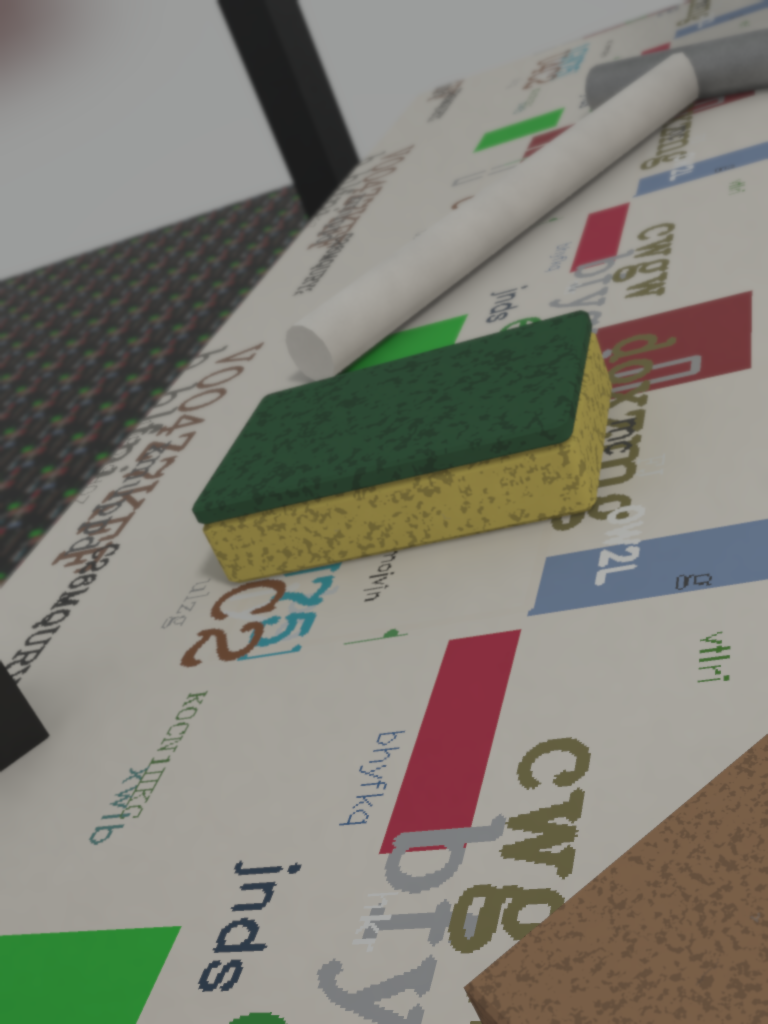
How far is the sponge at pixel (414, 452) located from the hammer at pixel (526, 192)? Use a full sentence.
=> The segment joining the sponge at pixel (414, 452) and the hammer at pixel (526, 192) has a length of 24.2 cm.
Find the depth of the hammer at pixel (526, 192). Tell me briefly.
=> The depth of the hammer at pixel (526, 192) is 52.1 cm.
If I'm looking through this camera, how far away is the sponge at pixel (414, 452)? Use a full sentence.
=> The sponge at pixel (414, 452) appears at a camera distance of 31.8 cm.
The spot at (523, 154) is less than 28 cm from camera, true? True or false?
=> false
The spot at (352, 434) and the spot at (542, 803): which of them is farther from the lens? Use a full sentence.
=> Of the spot at (352, 434) and the spot at (542, 803), the camera is farther from the spot at (352, 434).
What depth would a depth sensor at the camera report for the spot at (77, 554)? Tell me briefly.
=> The depth of the spot at (77, 554) is 41.7 cm.
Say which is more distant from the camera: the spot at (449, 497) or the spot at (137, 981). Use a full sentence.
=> Of the spot at (449, 497) and the spot at (137, 981), the camera is farther from the spot at (449, 497).
